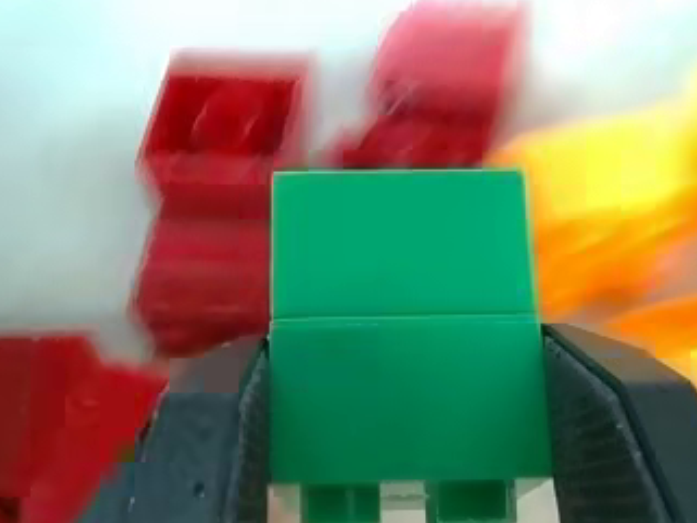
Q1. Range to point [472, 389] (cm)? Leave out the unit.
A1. 9.4

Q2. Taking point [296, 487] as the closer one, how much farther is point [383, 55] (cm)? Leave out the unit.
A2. 9.4

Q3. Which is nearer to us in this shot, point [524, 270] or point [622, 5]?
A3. point [524, 270]

